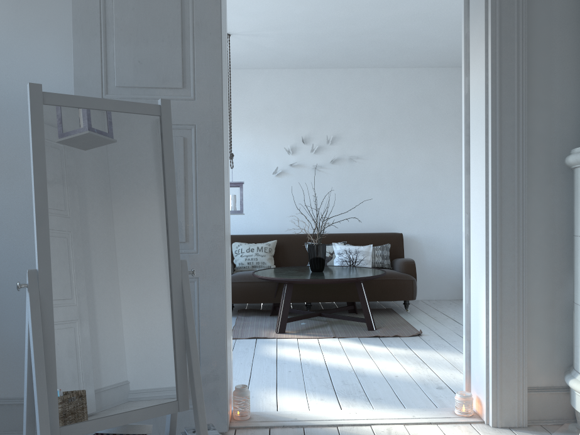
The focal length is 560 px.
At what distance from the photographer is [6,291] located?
8.89ft

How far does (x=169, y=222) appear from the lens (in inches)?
79.8

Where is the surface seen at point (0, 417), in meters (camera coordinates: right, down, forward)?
(-1.41, 0.98, 2.70)

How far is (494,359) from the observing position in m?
2.72

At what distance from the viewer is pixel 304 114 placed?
6.72 meters

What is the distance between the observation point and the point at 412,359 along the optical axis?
403 cm

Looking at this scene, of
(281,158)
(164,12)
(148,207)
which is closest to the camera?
(148,207)

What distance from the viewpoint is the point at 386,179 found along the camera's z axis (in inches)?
266

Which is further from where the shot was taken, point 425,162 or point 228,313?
point 425,162

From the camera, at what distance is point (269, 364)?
3.94m

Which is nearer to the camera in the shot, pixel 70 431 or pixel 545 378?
pixel 70 431

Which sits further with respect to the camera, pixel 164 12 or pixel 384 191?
pixel 384 191

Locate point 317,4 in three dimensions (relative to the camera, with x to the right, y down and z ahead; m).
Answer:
(0.23, -1.78, 4.71)

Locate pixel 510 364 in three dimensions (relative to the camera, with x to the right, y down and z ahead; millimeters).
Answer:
(1083, 720, 2721)

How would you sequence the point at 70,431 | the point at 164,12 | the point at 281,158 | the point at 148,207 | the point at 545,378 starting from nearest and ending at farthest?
the point at 70,431
the point at 148,207
the point at 164,12
the point at 545,378
the point at 281,158

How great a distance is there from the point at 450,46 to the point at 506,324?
13.1ft

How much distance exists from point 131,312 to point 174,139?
3.19ft

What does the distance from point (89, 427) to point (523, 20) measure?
8.47 feet

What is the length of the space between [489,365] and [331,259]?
3.53 m

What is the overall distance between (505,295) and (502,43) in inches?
48.1

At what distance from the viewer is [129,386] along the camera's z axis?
1888 millimetres

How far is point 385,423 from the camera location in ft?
9.07

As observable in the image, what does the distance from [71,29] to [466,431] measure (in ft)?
8.94
